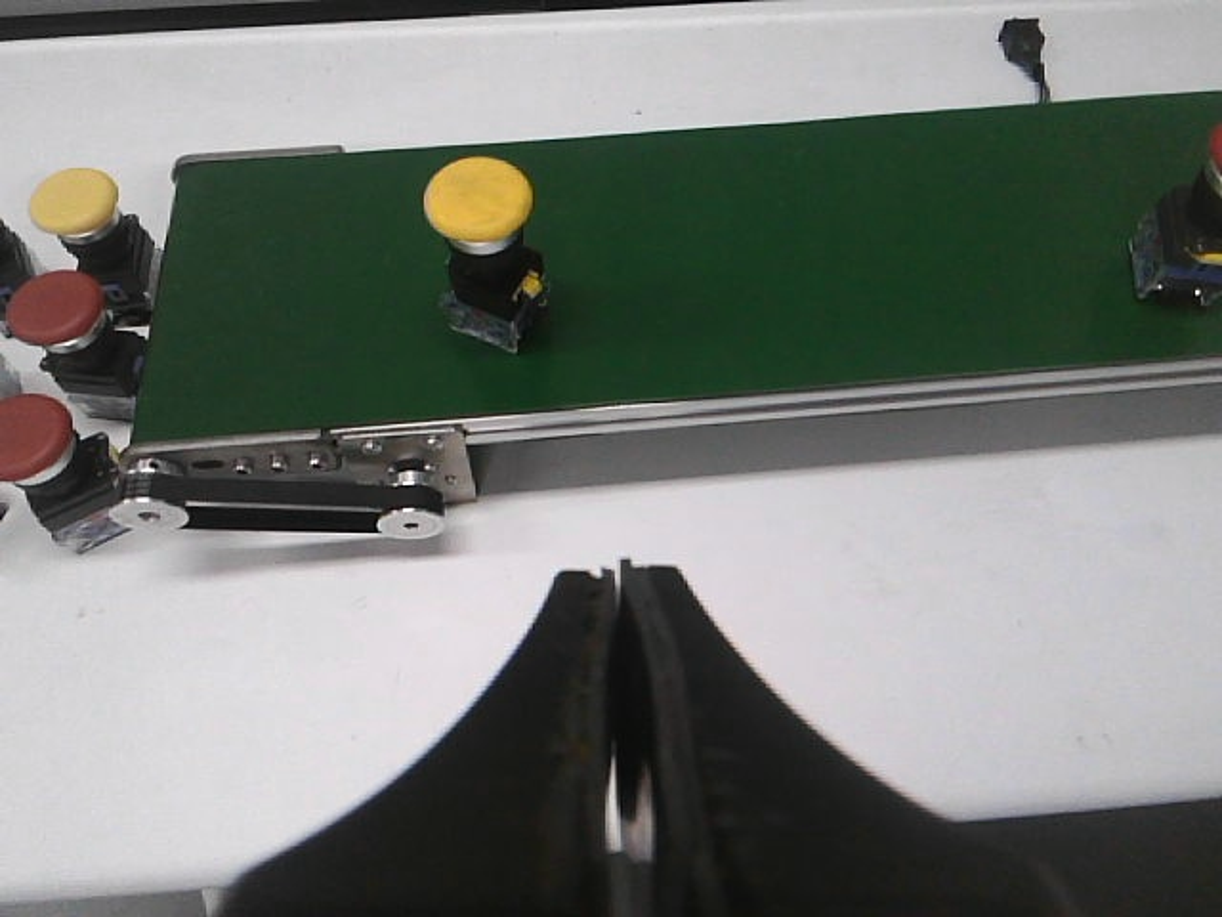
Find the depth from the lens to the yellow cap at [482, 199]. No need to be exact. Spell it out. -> Three hundred thirty-three millimetres
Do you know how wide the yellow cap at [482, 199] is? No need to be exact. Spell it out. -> Thirty-eight millimetres
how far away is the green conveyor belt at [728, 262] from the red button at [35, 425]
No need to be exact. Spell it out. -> Two hundred eighty-four millimetres
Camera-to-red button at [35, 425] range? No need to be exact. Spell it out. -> Three hundred sixty-two millimetres
